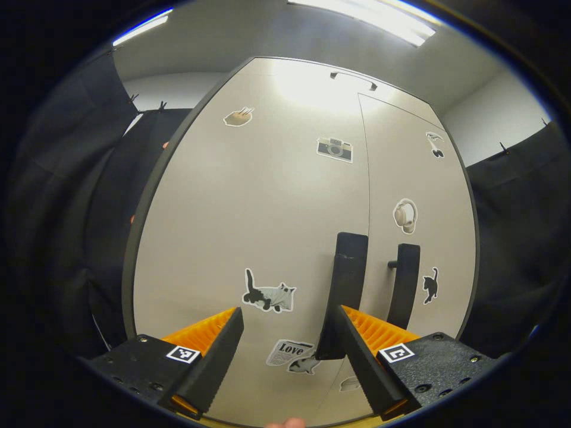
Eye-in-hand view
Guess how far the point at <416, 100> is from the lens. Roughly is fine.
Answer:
32 cm
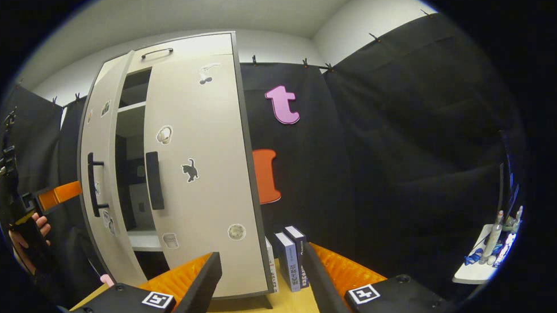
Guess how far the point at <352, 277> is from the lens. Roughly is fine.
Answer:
8 cm
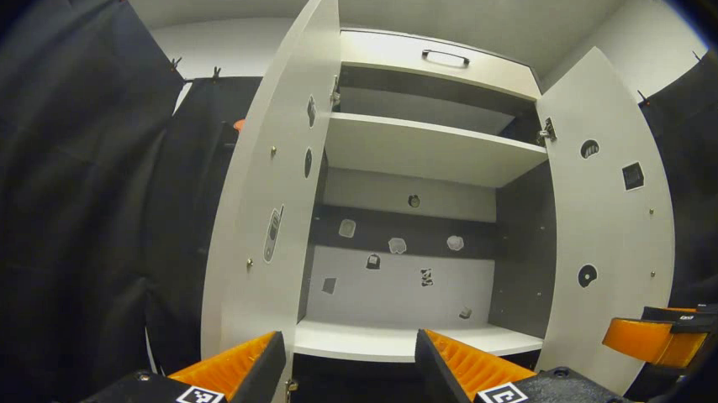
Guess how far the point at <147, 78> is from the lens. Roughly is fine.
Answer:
60 cm
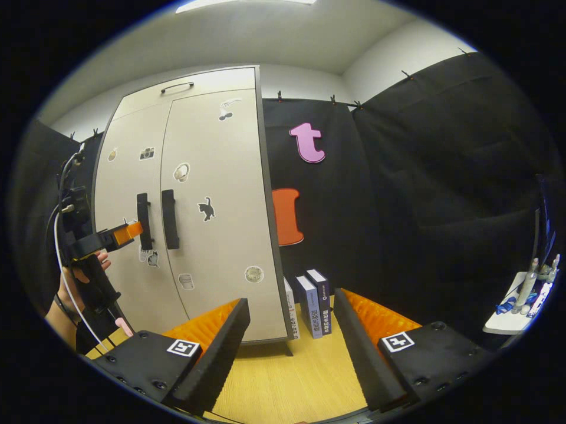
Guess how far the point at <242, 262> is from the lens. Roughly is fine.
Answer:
39 cm
